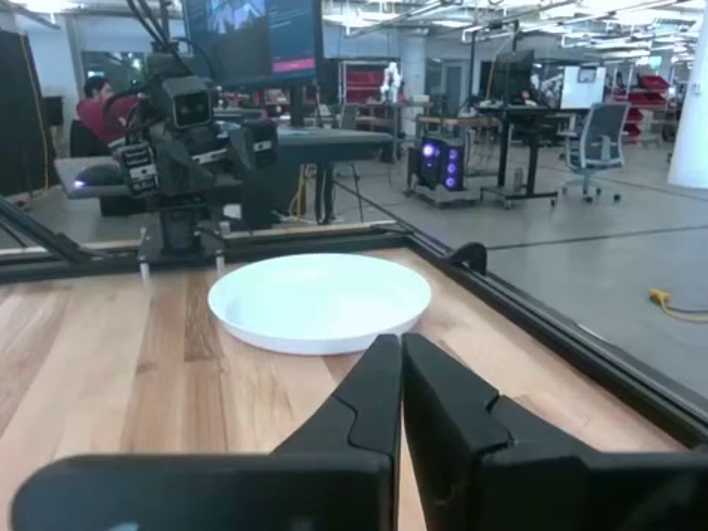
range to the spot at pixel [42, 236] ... 0.659 m
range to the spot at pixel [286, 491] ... 0.036 m
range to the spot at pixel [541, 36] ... 4.949 m
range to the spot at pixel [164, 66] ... 0.567 m
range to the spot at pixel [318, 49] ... 1.056 m
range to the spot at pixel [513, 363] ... 0.469 m
